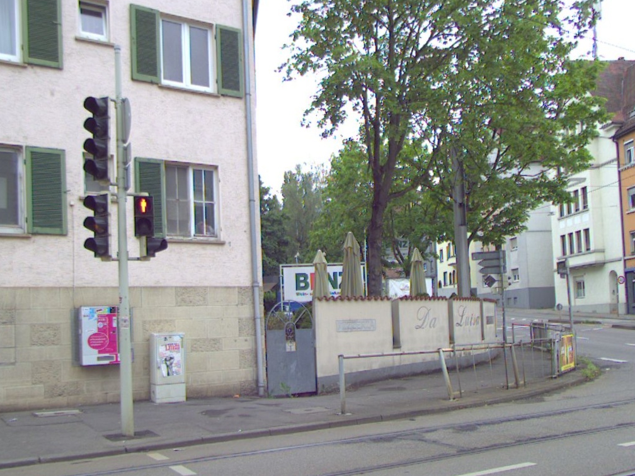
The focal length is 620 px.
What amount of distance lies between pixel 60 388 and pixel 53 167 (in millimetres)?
3805

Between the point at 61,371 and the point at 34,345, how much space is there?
0.63 metres

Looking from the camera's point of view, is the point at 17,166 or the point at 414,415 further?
the point at 17,166

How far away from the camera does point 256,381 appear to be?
1266 centimetres

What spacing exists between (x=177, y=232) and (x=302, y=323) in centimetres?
450

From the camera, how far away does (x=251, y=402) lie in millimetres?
11085

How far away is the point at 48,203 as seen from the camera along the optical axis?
35.6 feet

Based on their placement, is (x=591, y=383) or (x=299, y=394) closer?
(x=299, y=394)

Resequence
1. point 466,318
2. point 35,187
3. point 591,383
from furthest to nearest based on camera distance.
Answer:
point 466,318, point 591,383, point 35,187

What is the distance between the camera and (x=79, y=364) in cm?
1082

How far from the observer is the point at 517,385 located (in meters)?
12.4

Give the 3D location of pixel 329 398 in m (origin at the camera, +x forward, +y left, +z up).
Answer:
(11.09, -0.21, -2.81)

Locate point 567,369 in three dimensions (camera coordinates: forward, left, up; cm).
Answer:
(1557, -614, -313)

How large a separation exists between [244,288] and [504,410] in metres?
5.66

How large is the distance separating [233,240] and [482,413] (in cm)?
601

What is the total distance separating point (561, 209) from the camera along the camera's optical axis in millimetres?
56545

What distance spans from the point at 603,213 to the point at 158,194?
1874 inches

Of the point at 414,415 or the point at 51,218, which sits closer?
the point at 414,415

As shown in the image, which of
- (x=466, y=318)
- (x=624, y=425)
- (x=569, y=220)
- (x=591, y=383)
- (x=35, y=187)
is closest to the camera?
(x=624, y=425)

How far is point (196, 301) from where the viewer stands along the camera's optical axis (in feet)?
40.1

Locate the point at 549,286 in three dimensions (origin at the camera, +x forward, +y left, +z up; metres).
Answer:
(64.77, -23.40, -4.82)

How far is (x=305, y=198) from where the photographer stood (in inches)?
2669

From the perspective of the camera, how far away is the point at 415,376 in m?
14.3
